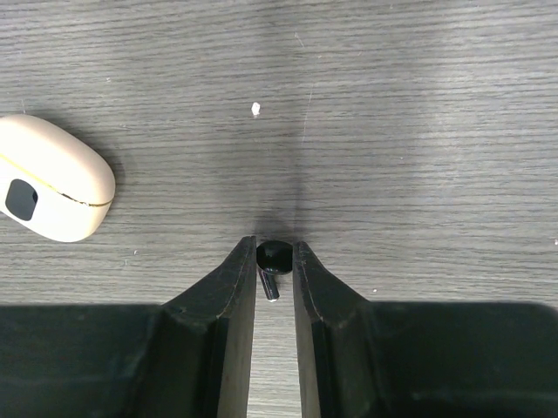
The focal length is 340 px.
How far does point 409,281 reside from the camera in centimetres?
15.2

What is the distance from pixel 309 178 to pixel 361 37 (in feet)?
0.18

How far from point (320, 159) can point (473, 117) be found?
58mm

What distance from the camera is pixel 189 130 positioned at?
0.457 feet

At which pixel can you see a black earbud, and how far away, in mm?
[275, 258], 148 mm

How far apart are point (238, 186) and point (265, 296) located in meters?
0.06

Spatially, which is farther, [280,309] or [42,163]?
[280,309]

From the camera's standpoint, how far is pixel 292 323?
6.65 inches

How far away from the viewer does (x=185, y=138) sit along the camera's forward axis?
141 mm

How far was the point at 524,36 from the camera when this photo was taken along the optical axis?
0.11 m

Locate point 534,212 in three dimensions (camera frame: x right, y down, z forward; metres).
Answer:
(0.100, 0.001, 0.134)

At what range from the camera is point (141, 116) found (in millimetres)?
140

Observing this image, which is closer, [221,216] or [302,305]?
[302,305]

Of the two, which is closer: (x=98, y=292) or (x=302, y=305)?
(x=302, y=305)

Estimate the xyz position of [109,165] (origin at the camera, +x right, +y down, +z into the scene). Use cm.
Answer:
(-7.5, -1.9, 15.0)

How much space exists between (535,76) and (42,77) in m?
0.19

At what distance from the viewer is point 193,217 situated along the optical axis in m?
0.15

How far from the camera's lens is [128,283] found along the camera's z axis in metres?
0.17
